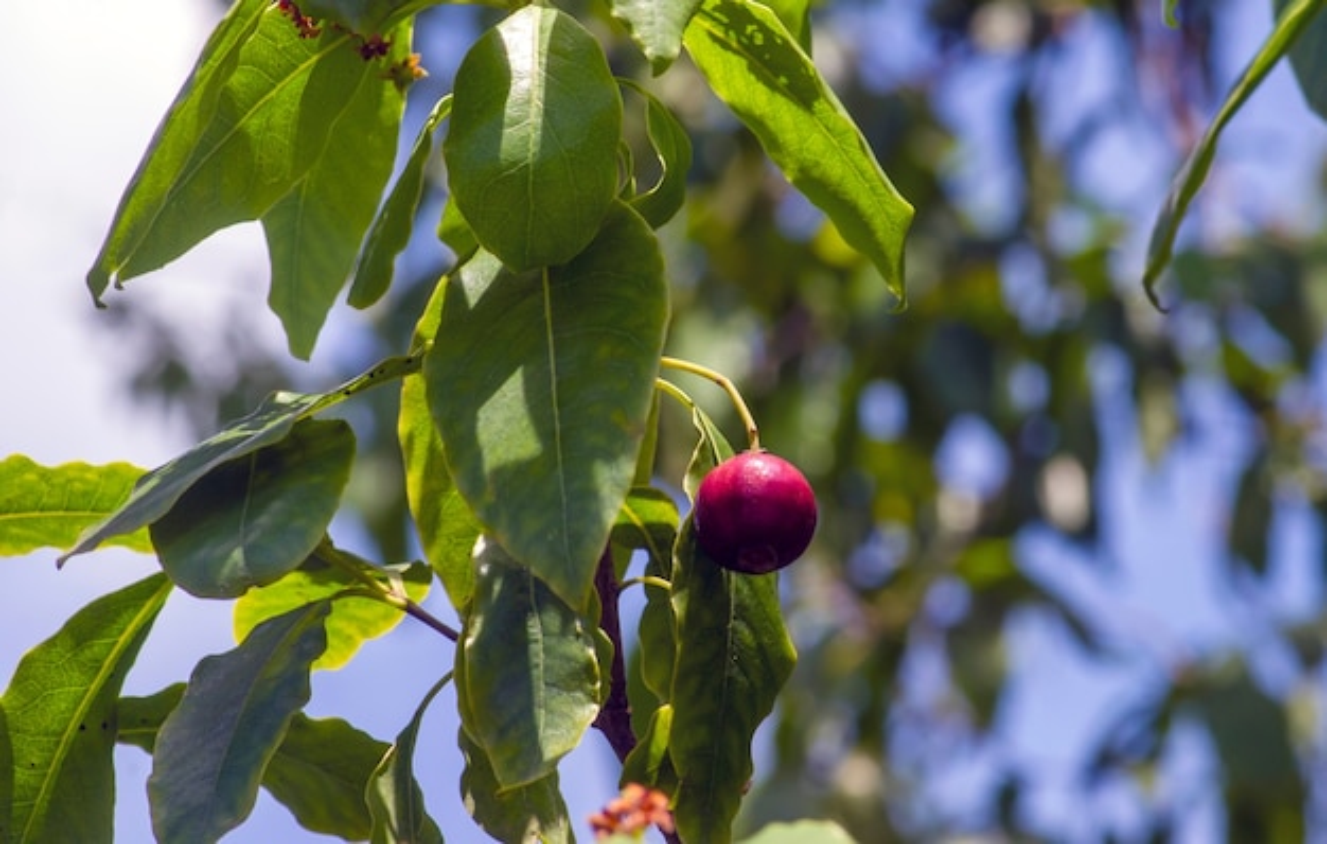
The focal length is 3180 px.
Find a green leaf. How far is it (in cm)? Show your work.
Pixel: (552, 393)
Edge pixels: (526, 563), (620, 206)
Span in the image = √((620 − 526)² + (563 − 206)²) = 369 px
Physical span ≈ 4.4 cm
Depth = focal length × physical span ÷ span in the image = 3180 × 4.4 ÷ 369 = 37.9 cm
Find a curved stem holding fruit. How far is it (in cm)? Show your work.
Pixel: (726, 389)
Edge pixels: (666, 355), (759, 431)
Span in the image = √((759 − 666)² + (431 − 355)²) = 120 px
Physical span ≈ 1.6 cm
Depth = focal length × physical span ÷ span in the image = 3180 × 1.6 ÷ 120 = 42.4 cm
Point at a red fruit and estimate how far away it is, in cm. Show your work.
Pixel: (755, 514)
Edge pixels: (696, 537), (810, 488)
Span in the image = √((810 − 696)² + (537 − 488)²) = 124 px
Physical span ≈ 1.6 cm
Depth = focal length × physical span ÷ span in the image = 3180 × 1.6 ÷ 124 = 41.0 cm
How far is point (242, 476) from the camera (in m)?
0.403
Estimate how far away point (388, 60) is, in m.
0.434
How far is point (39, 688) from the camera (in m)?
0.432
